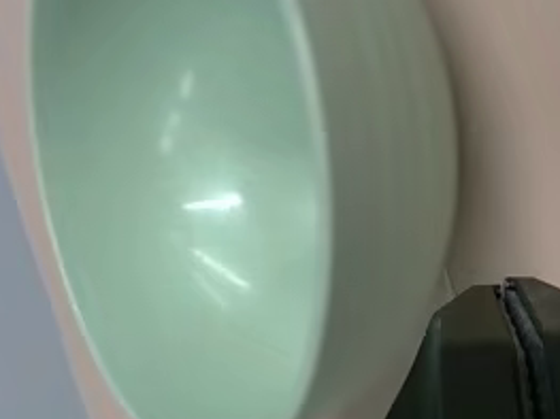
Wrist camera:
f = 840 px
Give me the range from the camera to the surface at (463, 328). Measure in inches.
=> The surface at (463, 328) sits about 3.1 inches away.
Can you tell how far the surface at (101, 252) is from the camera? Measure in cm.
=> Somewhere near 25.0 centimetres.
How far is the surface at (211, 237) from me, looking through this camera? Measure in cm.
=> Close to 24.0 centimetres.
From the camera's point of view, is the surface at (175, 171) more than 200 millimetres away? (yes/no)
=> Yes.
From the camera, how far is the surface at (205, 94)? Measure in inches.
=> Somewhere near 9.3 inches.
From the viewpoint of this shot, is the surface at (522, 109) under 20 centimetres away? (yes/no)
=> Yes.
